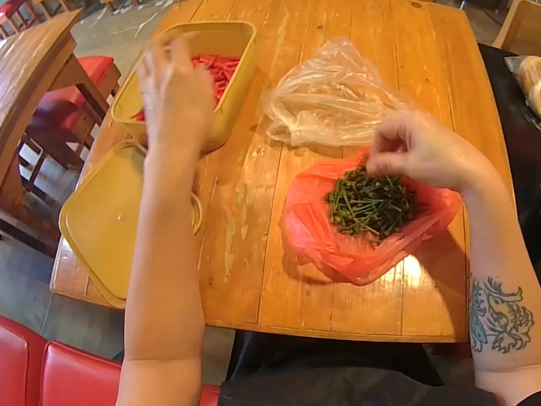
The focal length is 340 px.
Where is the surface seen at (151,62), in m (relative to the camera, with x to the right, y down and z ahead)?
(-0.114, -0.131, 0.278)

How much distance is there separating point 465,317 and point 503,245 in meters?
0.107

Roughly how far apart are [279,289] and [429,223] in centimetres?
17.5

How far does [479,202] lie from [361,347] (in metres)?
0.277

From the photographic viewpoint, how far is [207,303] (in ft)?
1.112

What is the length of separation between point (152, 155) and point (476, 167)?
0.906 feet

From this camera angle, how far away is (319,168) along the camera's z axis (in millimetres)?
367

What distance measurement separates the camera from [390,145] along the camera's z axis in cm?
30.2

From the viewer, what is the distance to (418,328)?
0.984 ft

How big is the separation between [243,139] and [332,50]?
0.161m

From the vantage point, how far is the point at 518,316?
0.721 ft

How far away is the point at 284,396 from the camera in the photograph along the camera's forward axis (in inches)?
9.65

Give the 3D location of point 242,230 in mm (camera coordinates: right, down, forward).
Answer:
(-31, 29, 369)

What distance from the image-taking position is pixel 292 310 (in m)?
0.327

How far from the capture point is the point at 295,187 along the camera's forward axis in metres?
0.356

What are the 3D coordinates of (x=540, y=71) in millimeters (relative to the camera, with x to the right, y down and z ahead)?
(472, -260, 424)

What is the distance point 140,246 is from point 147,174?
64 mm

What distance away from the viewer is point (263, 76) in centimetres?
46.1
